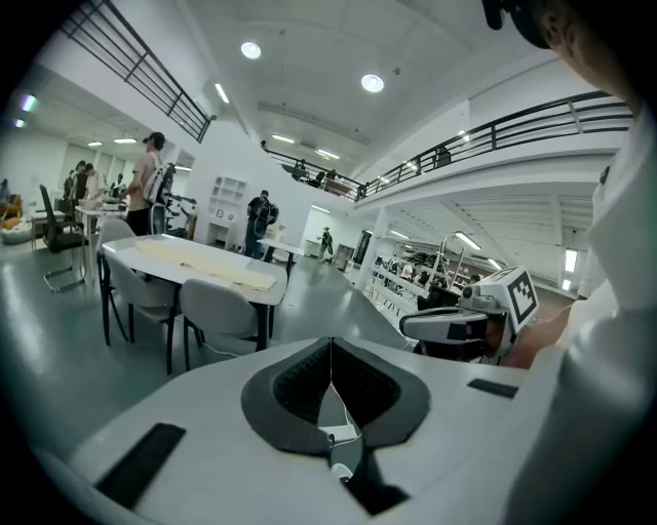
Give the depth of the point at 390,325 relative to the camera. [m] 2.65 meters
Range to the point at 186,227, in m? 3.26 meters
The point at 237,220 or the point at 236,335, which one's closer? the point at 236,335
Check whether the distance from the camera to the point at 342,318 is below 4 meters. Write 1 for yes and 0 for no. 1
Which is farther away in this picture, the point at 238,169 or the point at 297,301? the point at 238,169
How long would a straight line from the point at 238,169 to the point at 297,301 be, in m? 4.10 meters
Tell me the distance between the point at 186,227 and the point at 237,220. [m] 1.45 meters
